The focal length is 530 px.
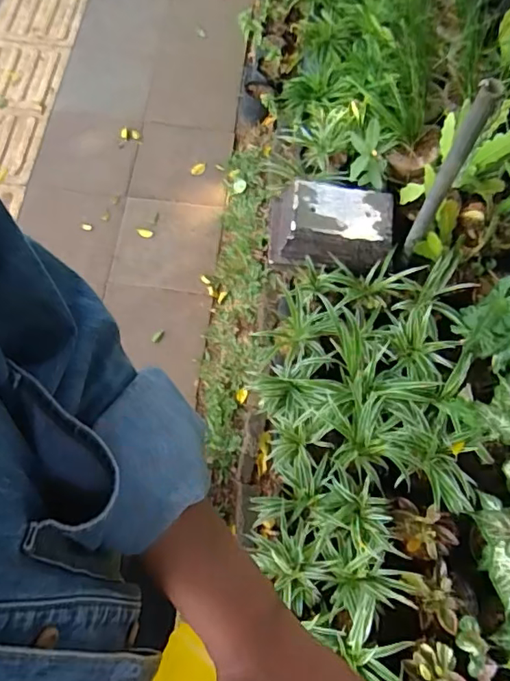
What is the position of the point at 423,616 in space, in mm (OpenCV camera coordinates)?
(343, 563, 1086)

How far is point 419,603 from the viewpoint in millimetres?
1091

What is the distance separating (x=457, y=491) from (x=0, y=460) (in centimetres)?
108.5

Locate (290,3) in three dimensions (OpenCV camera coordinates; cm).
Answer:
(12.0, -114.8, 181.4)

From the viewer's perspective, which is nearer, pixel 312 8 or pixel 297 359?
pixel 297 359

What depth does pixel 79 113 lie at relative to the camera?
1.723 metres

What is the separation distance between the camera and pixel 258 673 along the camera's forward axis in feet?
0.962

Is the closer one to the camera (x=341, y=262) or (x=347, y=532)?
(x=347, y=532)

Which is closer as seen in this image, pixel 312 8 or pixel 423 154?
pixel 423 154

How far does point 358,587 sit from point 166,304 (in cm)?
89.4

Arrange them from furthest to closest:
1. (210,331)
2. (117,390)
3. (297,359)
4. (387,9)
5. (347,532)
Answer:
(387,9) → (210,331) → (297,359) → (347,532) → (117,390)

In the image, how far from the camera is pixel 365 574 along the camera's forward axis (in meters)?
1.071

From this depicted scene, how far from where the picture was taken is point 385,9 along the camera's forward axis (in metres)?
1.657

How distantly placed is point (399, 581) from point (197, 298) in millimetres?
889

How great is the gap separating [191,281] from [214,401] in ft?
1.223

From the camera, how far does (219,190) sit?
5.502 ft

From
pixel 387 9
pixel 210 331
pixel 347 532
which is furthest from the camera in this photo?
pixel 387 9

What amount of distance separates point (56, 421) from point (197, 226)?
141.4 cm

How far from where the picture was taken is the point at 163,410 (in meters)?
0.340

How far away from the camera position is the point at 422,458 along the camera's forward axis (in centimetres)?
116.2

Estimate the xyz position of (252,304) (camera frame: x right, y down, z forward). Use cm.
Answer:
(-0.7, -10.1, 149.3)

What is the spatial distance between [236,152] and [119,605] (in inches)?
62.48

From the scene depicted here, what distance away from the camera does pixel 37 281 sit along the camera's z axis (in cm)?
26.4
